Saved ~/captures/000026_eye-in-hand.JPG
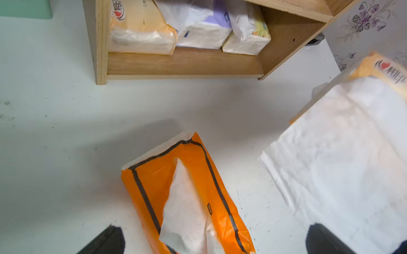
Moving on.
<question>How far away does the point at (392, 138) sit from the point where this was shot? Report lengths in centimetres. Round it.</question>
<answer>13 centimeters.</answer>
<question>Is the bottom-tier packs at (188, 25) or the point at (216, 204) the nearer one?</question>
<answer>The point at (216, 204).</answer>
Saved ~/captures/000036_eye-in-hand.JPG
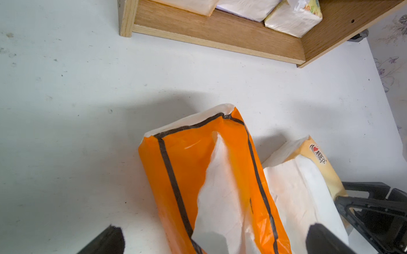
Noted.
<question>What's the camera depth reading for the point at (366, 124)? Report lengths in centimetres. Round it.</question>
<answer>45 centimeters.</answer>
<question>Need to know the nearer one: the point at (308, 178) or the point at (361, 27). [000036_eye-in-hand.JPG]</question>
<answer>The point at (308, 178).</answer>
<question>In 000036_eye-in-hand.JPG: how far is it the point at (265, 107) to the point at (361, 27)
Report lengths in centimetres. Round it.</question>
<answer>18 centimeters.</answer>
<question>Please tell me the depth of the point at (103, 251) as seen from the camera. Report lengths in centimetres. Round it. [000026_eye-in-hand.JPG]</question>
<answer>8 centimeters.</answer>
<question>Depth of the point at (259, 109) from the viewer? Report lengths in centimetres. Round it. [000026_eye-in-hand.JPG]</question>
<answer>40 centimeters.</answer>
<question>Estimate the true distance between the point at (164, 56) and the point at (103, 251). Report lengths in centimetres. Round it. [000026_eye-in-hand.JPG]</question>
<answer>27 centimeters.</answer>
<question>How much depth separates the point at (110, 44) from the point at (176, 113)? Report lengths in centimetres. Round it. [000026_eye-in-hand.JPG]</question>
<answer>6 centimeters.</answer>
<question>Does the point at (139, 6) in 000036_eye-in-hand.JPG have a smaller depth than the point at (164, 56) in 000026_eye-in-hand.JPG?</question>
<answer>Yep.</answer>
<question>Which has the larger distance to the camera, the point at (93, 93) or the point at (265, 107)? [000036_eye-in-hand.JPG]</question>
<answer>The point at (265, 107).</answer>
